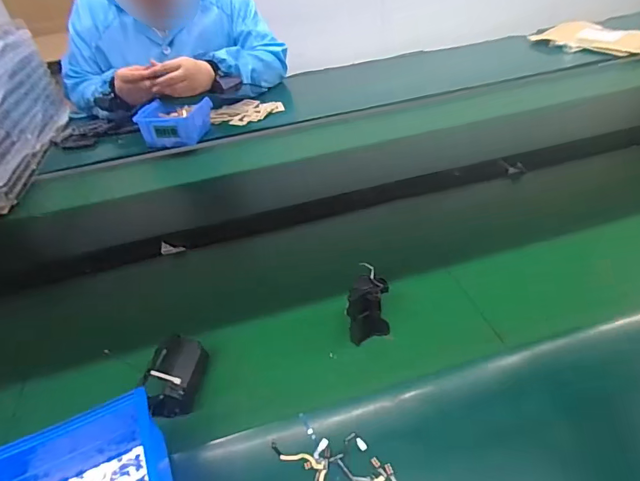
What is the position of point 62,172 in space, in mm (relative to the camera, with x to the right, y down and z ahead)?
(-540, -143, 847)

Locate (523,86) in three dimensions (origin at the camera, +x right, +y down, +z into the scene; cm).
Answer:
(56.0, -42.4, 111.6)

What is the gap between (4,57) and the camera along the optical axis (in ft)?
2.802

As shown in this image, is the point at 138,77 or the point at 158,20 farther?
the point at 158,20

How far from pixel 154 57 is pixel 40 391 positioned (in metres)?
0.888

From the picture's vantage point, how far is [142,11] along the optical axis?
1022 mm

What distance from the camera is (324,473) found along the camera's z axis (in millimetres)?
335

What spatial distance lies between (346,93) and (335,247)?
0.791 meters

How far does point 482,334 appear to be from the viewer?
438mm

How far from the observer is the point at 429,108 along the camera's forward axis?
1206mm

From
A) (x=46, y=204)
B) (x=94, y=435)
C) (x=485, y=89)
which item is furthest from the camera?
(x=485, y=89)

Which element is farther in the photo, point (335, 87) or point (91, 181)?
point (335, 87)

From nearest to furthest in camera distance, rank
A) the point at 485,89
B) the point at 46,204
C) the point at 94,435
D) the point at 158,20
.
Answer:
1. the point at 94,435
2. the point at 46,204
3. the point at 158,20
4. the point at 485,89

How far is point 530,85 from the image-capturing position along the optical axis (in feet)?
3.631

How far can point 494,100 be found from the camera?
3.781ft

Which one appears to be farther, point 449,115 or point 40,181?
point 449,115

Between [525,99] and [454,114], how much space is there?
0.189m

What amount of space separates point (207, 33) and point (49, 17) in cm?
94.2

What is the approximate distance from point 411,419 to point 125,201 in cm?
83.5

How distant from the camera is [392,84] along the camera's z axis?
120.6cm

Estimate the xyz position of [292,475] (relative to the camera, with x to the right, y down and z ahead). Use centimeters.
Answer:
(-2.3, 19.5, 33.6)

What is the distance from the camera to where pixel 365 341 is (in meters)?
0.446

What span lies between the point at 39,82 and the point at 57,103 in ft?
0.226
